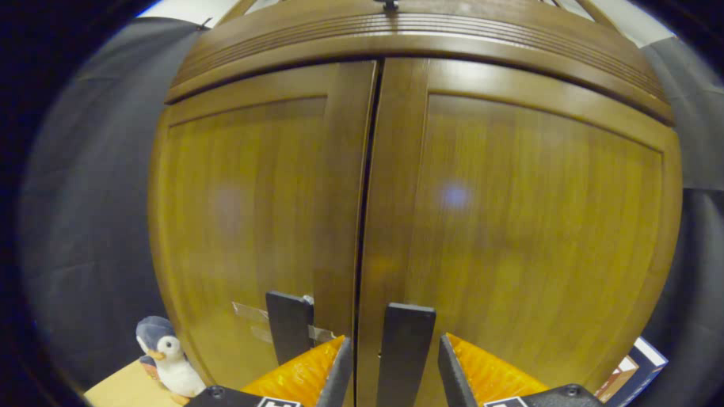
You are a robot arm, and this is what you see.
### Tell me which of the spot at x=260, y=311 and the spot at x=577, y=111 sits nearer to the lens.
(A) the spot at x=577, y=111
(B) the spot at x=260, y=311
(A) the spot at x=577, y=111

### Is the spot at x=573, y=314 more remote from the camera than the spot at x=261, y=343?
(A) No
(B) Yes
(A) No

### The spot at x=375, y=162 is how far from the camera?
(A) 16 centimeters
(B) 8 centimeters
(A) 16 centimeters

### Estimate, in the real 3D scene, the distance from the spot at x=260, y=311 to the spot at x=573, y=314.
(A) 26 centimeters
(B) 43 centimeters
(A) 26 centimeters

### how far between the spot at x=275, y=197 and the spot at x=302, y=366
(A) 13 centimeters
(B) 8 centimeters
(A) 13 centimeters

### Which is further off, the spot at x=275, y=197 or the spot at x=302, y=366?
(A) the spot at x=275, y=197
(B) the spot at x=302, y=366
(A) the spot at x=275, y=197

